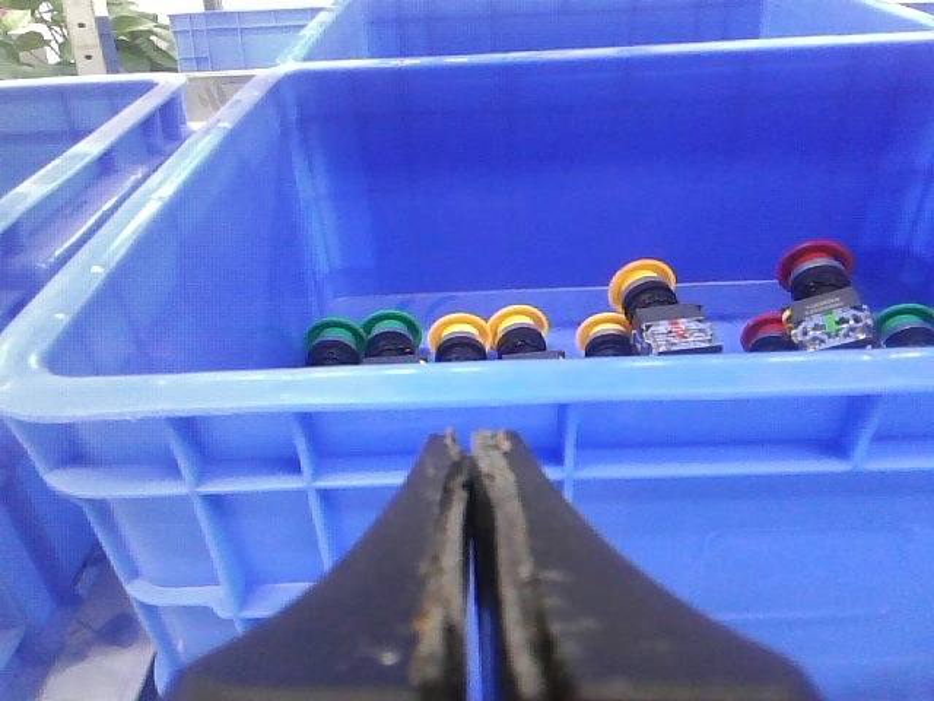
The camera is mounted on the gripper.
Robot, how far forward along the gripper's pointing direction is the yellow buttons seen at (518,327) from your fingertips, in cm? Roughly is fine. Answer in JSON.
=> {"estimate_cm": 29}
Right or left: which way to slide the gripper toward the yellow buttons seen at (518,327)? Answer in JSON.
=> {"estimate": "right"}
